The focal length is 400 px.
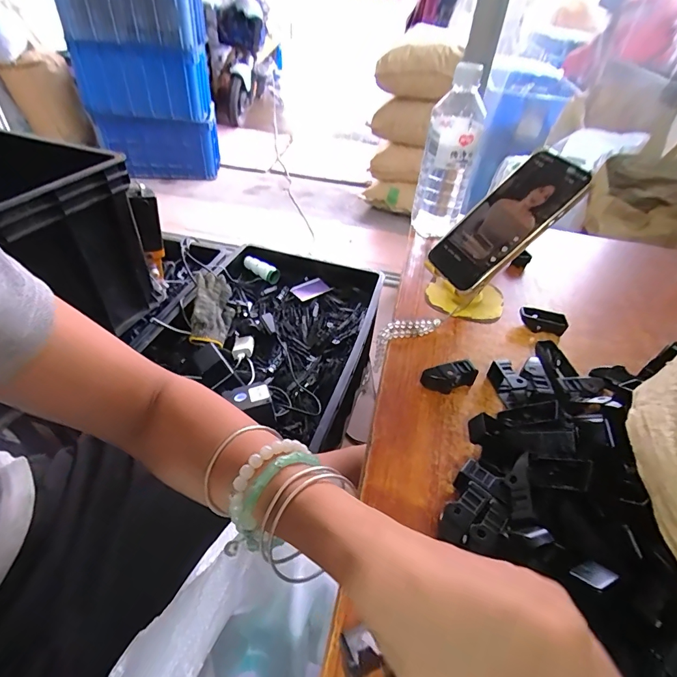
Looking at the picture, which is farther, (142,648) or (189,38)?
(189,38)

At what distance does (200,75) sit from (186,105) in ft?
0.53

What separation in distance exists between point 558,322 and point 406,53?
161.1 cm

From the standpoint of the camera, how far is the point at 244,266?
3.602 feet

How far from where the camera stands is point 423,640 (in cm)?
14.7

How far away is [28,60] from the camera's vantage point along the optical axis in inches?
81.59

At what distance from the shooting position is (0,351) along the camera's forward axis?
19.9 cm

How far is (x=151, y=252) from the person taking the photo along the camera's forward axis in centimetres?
92.2

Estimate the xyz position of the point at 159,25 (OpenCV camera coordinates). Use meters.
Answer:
(-0.828, -1.453, 1.852)

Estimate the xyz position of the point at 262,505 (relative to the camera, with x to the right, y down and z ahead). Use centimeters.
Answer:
(-4.1, 8.9, 21.3)

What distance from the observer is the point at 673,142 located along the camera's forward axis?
1102mm

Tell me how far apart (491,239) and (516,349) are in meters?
0.12

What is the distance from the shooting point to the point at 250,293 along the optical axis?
1.03 meters

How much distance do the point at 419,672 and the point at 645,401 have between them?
24.1 cm

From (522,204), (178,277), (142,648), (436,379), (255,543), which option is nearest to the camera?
(255,543)

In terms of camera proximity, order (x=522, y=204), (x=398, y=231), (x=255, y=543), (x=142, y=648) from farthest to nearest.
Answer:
(x=398, y=231) → (x=522, y=204) → (x=142, y=648) → (x=255, y=543)

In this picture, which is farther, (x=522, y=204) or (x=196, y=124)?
(x=196, y=124)

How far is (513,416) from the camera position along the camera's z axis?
352mm

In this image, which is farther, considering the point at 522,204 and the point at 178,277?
the point at 178,277

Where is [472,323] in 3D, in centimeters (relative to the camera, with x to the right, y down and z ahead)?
(15.3, -1.7, 45.4)

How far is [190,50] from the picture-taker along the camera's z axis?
6.294 feet

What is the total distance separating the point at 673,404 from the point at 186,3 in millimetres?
2424

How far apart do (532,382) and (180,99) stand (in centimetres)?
226.5
